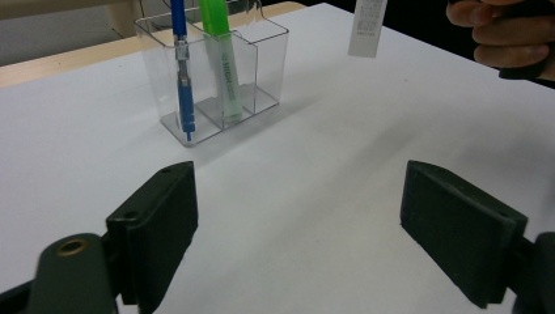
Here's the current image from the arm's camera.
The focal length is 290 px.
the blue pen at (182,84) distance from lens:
22.6 cm.
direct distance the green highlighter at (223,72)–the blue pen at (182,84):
3.8 cm.
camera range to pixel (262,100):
30.9 cm.
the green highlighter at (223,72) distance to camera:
24.6 cm.
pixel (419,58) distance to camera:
46.5 cm.
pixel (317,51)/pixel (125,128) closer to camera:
Pixel (125,128).
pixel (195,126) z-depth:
26.3 cm.
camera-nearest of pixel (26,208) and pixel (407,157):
Pixel (26,208).
